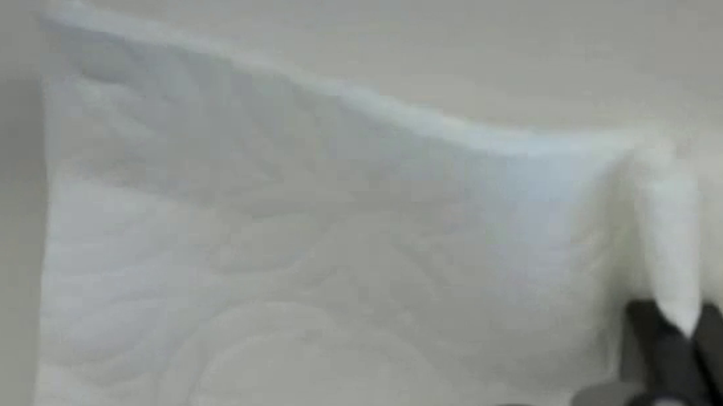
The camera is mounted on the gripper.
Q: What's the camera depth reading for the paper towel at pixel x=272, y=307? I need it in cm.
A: Approximately 18.3 cm
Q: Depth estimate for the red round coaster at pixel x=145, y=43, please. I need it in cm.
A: Not in the image
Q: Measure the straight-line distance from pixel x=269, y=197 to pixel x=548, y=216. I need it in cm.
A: Approximately 5.1 cm
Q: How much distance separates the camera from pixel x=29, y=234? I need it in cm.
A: Approximately 20.2 cm
